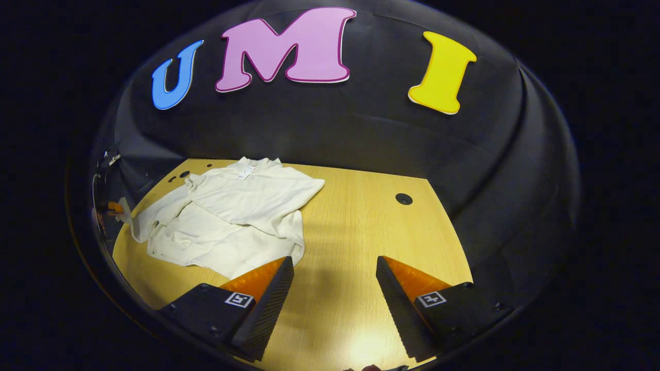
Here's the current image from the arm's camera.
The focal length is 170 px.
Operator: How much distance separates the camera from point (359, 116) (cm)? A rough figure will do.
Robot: The camera is 41 centimetres from point (359, 116).
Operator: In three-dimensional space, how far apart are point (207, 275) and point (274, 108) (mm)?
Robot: roughly 501 millimetres
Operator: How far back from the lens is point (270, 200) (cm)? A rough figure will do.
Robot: It's roughly 42 centimetres from the lens.
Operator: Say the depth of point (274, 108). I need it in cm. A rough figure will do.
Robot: The camera is 39 centimetres from point (274, 108).
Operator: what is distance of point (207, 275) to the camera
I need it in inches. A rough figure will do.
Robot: About 9 inches.
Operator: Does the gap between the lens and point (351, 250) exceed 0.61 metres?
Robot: no
